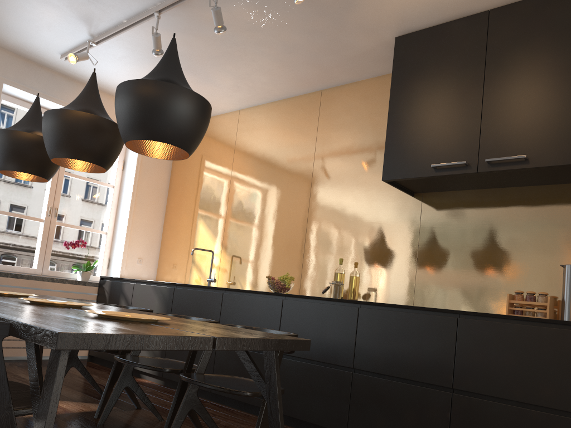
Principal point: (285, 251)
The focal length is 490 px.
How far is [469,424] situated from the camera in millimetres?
2560

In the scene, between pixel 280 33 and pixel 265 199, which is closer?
pixel 280 33

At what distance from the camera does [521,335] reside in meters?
2.47

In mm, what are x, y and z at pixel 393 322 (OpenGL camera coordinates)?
(643, -426, -2923)

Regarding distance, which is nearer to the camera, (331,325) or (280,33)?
(331,325)

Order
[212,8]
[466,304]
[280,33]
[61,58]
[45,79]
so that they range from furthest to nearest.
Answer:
1. [45,79]
2. [61,58]
3. [280,33]
4. [466,304]
5. [212,8]

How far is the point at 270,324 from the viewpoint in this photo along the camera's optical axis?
139 inches

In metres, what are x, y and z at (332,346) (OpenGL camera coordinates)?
(0.30, -0.61, -3.17)

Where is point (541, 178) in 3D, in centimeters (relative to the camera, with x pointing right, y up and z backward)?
(157, 45, -303)

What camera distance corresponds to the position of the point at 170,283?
14.3ft

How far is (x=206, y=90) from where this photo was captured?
15.7 ft

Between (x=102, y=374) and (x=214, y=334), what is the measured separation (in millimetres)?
3091

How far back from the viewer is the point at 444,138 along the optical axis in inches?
124

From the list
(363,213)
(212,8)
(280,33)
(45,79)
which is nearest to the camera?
(212,8)

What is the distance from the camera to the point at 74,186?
4966 centimetres

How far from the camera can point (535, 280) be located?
3.11 meters

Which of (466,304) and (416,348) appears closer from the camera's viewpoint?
(416,348)

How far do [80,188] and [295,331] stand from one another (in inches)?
2027

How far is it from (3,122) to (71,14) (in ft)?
166

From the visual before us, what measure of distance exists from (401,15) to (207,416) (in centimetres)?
278

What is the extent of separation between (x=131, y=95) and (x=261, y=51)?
2233 millimetres

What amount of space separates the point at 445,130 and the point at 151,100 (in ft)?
6.45

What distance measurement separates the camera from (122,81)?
15.8ft
